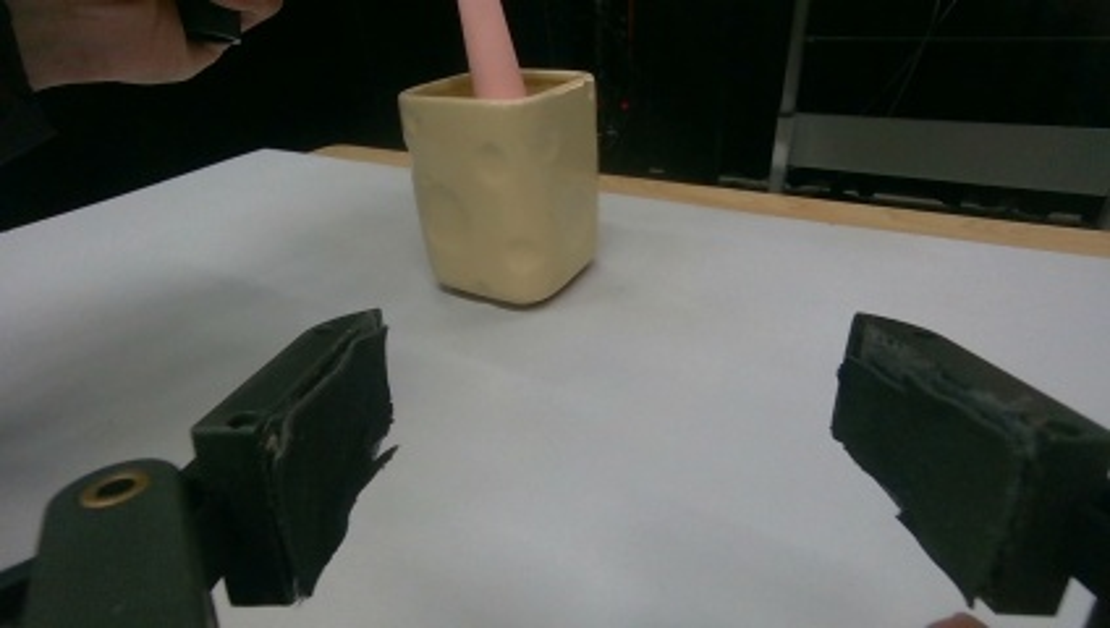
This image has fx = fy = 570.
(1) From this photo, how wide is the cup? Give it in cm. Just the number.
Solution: 9.7
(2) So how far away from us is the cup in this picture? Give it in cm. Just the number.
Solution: 26.1
